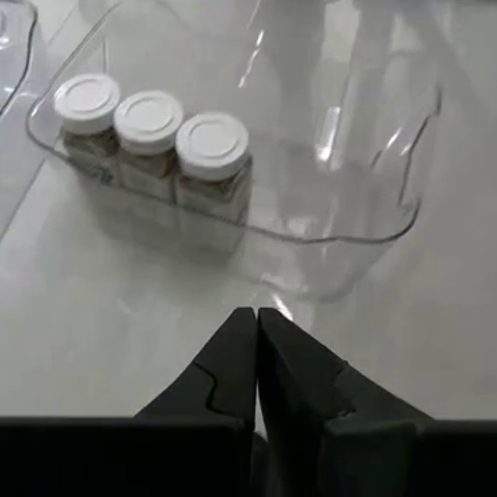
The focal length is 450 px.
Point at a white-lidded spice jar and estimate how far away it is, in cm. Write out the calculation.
Location: (87, 94)
Edges: (85, 170), (86, 73)
Span in the image = √((86 − 85)² + (170 − 73)²) = 97 px
True span ≈ 6.7 cm
Distance = focal length × true span ÷ span in the image = 450 × 6.7 ÷ 97 = 31.1 cm
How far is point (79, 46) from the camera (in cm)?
49.3
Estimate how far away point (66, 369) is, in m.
0.32
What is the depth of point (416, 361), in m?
0.32
